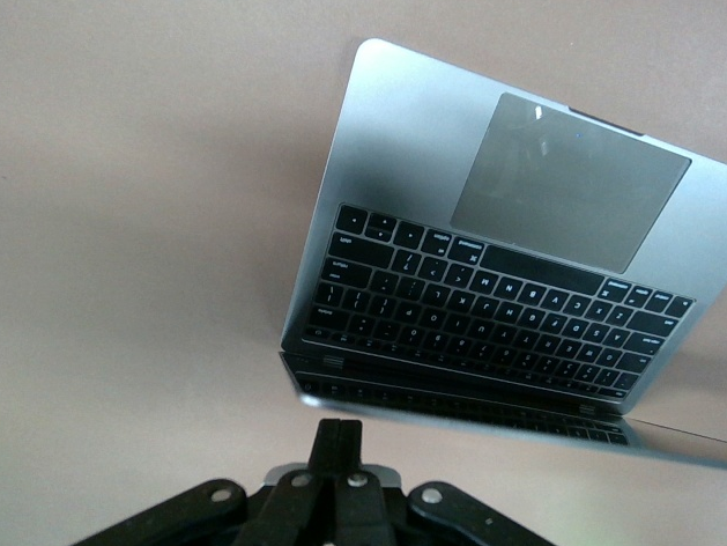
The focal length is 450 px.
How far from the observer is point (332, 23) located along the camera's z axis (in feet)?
0.773

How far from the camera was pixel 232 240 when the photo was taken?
28.6cm

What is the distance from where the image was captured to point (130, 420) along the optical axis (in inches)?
13.64

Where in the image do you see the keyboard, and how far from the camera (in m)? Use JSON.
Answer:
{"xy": [457, 295], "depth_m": 0.308}

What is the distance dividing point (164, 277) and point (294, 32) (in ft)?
0.558

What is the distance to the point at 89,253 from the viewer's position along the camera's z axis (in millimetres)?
283

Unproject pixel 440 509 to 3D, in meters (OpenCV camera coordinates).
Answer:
(0.018, 0.055, 0.103)

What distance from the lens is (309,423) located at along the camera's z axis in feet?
1.185

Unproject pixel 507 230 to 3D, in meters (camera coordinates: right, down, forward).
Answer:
(0.093, -0.027, 0.289)

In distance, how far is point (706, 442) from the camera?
0.403m

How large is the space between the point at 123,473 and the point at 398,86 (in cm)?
37.0

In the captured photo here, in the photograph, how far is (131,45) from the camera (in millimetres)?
233

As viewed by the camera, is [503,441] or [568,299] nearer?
[568,299]

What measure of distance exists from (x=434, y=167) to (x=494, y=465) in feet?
0.927

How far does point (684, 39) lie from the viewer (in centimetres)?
25.1

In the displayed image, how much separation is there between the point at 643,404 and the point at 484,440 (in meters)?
0.139

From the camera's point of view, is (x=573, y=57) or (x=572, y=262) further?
(x=572, y=262)

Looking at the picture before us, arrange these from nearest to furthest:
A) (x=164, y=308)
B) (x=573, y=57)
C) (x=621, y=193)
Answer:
1. (x=573, y=57)
2. (x=621, y=193)
3. (x=164, y=308)
